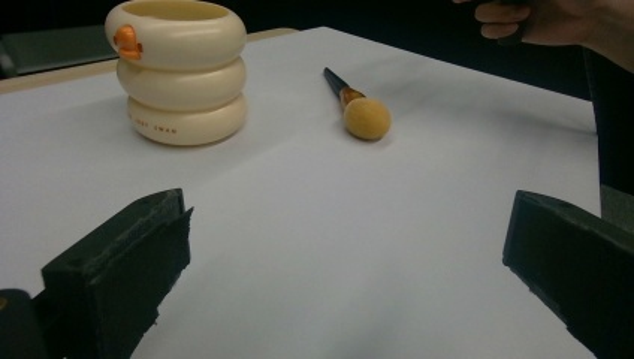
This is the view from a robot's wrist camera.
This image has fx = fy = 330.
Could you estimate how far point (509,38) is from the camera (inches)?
About 13.9 in from the camera.
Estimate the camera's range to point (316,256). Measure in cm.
20.5 cm.
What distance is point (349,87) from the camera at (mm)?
Close to 392 mm.
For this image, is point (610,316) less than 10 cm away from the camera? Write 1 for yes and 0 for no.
1
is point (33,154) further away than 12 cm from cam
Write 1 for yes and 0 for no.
1
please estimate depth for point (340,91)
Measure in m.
Approximately 0.383 m.
